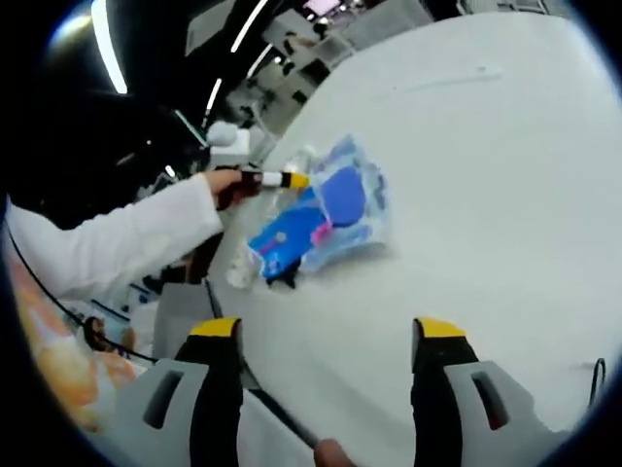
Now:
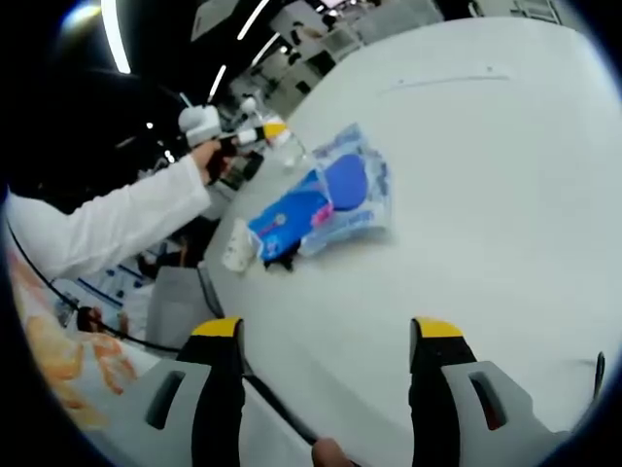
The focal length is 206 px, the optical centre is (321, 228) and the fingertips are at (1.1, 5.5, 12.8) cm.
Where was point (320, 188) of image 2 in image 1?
[318, 204]
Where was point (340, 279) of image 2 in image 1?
[342, 295]
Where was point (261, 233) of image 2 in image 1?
[262, 251]
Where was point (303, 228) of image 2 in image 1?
[303, 245]
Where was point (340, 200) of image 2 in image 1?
[338, 216]
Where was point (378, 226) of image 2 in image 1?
[377, 241]
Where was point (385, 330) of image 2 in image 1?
[388, 337]
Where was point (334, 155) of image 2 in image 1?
[331, 169]
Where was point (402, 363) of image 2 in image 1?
[404, 365]
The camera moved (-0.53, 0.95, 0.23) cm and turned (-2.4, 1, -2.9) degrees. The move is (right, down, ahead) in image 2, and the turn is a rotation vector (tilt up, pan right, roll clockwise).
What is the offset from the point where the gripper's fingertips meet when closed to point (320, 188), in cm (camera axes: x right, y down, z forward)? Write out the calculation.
In image 1: (318, 204)
Lens distortion: small
Corrected for the turn = (318, 204) rotated by (2.4, -1, 2.9) degrees = (316, 195)
Disparity in y = 195 - 188 = 7 px, too small to triangulate
Estimated depth ≈ 25.5 cm
Right of the camera = (x - centre x) * depth / focal length = (320 - 321) * 25.5 / 206 = -0.1 cm
Down from the camera = (y - centre y) * depth / focal length = (188 - 228) * 25.5 / 206 = -5.0 cm
From the fingertips = (right, down, depth) - fingertips = (-0.1, -5.0, 25.5) - (1.1, 5.5, 12.8) = (-1.2, -10.5, 12.7) cm
Between the fingers? no
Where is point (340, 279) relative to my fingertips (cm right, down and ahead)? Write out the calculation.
In image 1: (342, 295)
Lens distortion: small
Corrected for the turn = (342, 295) rotated by (2.4, -1, 2.9) degrees = (335, 286)
Disparity in y = 286 - 279 = 7 px, too small to triangulate
Estimated depth ≈ 22.2 cm
Right of the camera = (x - centre x) * depth / focal length = (340 - 321) * 22.2 / 206 = 2.0 cm
Down from the camera = (y - centre y) * depth / focal length = (279 - 228) * 22.2 / 206 = 5.5 cm
From the fingertips = (right, down, depth) - fingertips = (2.0, 5.5, 22.2) - (1.1, 5.5, 12.8) = (0.9, 0.0, 9.4) cm
Between the fingers? no
